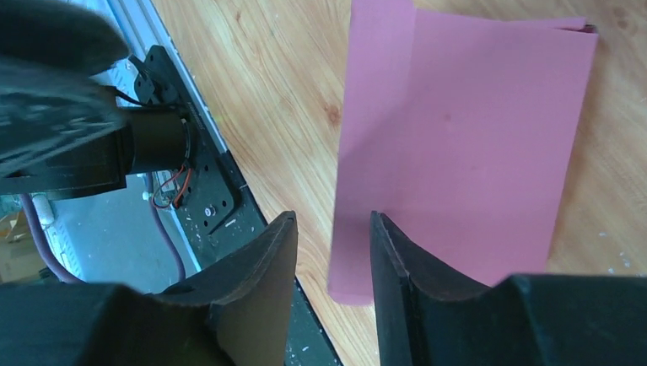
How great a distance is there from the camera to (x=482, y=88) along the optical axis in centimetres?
13.2

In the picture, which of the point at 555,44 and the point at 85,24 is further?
the point at 555,44

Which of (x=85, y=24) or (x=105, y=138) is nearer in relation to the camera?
(x=85, y=24)

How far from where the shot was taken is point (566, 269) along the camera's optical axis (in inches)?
7.26

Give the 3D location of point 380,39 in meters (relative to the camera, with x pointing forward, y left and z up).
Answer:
(0.132, -0.021, 0.053)

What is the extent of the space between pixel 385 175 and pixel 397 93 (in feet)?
0.11

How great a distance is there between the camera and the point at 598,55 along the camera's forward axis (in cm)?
16.2

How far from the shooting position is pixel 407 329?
0.222ft

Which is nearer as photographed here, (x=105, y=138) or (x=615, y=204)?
(x=615, y=204)

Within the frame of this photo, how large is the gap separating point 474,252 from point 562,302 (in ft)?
0.42

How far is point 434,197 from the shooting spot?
144 mm

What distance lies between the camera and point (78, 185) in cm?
26.4

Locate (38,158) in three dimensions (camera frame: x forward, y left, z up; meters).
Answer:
(0.086, 0.067, 0.006)

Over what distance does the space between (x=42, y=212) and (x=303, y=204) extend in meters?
0.64

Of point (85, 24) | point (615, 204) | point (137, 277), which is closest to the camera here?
point (85, 24)

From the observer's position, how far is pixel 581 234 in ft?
0.58

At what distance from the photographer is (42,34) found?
0.264 ft

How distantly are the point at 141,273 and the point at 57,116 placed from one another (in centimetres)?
47.3

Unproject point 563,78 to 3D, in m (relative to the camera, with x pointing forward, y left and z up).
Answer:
(0.138, -0.095, 0.041)

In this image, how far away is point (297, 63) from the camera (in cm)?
27.5

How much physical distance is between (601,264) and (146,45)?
0.45 meters

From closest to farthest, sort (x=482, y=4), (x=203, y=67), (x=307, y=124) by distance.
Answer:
1. (x=482, y=4)
2. (x=307, y=124)
3. (x=203, y=67)

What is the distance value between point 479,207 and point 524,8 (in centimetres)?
11.1
